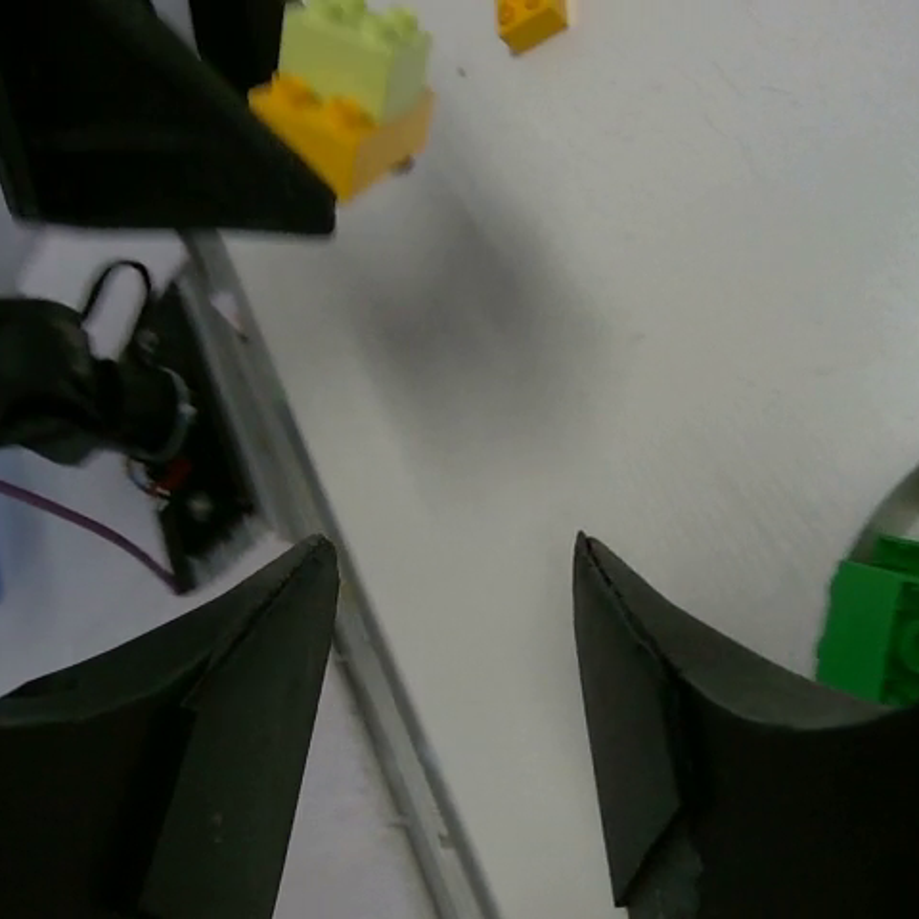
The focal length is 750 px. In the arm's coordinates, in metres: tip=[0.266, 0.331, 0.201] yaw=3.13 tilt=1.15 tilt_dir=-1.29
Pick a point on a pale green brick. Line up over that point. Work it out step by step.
Pale green brick: at (353, 52)
Going straight down, the gripper lands at: (724, 582)
Gap right in the image ~ -0.041 m
Gap up in the image ~ 0.136 m
Image right, in the arm's axes = (cos(yaw), sin(yaw)) = (cos(3.13), sin(3.13)) = (-1.000, 0.012)
Image up, in the arm's axes = (-sin(yaw), cos(yaw)) = (-0.012, -1.000)
Move = gap right * image right + gap up * image up = -0.041 * (-1.000, 0.012) + 0.136 * (-0.012, -1.000) = (0.039, -0.136) m
New position = tip + move = (0.266, 0.331) + (0.039, -0.136) = (0.305, 0.195) m
Distance to move = sqrt(0.039**2 + (-0.136)**2) = 0.141 m
Already lined up (within 0.02 m)? 0.141 >= 0.02, so no
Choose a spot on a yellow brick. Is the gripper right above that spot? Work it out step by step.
Yellow brick: at (353, 152)
Going straight down, the gripper lands at: (724, 582)
Gap right in the image ~ -0.043 m
Gap up in the image ~ 0.110 m
Image right, in the arm's axes = (cos(yaw), sin(yaw)) = (cos(3.13), sin(3.13)) = (-1.000, 0.012)
Image up, in the arm's axes = (-sin(yaw), cos(yaw)) = (-0.012, -1.000)
Move = gap right * image right + gap up * image up = -0.043 * (-1.000, 0.012) + 0.110 * (-0.012, -1.000) = (0.042, -0.111) m
New position = tip + move = (0.266, 0.331) + (0.042, -0.111) = (0.308, 0.220) m
Distance to move = sqrt(0.042**2 + (-0.111)**2) = 0.119 m
Lined up (within 0.02 m)? 0.119 >= 0.02, so no
